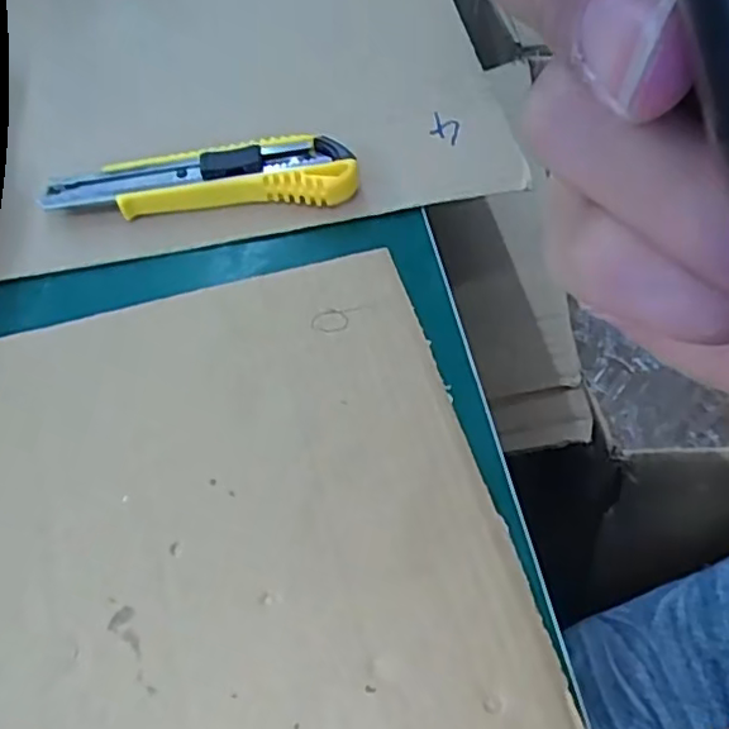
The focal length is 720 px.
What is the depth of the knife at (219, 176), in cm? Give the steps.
Edges: (46, 188), (358, 168)
Real size across the view ≈ 15.1 cm
Size in pixels = √((358 − 46)² + (188 − 168)²) = 313 px
Distance from the camera = focal length × real size ÷ size in pixels = 720 × 15.1 ÷ 313 = 34.7 cm
